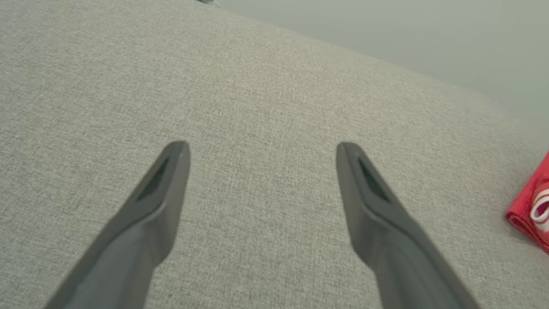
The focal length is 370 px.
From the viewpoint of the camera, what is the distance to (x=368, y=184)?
89mm

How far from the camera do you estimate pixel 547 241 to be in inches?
10.27

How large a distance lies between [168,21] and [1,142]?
0.198 m

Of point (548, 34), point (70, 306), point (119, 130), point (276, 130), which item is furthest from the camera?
point (548, 34)

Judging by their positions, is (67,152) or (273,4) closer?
(67,152)

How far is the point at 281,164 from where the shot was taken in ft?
0.795

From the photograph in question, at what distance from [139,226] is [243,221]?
0.130 meters

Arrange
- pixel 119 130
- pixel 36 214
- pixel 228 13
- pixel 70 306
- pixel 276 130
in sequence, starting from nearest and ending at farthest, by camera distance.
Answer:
pixel 70 306, pixel 36 214, pixel 119 130, pixel 276 130, pixel 228 13

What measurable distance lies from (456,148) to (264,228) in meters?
0.205

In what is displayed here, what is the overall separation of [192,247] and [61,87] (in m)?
0.143

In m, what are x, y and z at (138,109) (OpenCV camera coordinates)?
(-0.091, -0.030, 0.237)

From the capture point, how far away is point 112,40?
285mm

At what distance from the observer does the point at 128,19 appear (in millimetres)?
321

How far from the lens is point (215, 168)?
0.223 metres

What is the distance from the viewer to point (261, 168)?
0.234 meters

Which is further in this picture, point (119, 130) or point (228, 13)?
point (228, 13)

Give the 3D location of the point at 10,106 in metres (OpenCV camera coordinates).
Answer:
(-0.162, -0.029, 0.210)

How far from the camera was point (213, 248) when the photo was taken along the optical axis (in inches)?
7.49

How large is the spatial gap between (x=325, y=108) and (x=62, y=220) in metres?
0.209

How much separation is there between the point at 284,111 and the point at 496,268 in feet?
0.572

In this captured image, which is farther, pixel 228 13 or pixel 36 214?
pixel 228 13

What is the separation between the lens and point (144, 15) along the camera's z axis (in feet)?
1.100

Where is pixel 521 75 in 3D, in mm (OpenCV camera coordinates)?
(471, -151, 710)
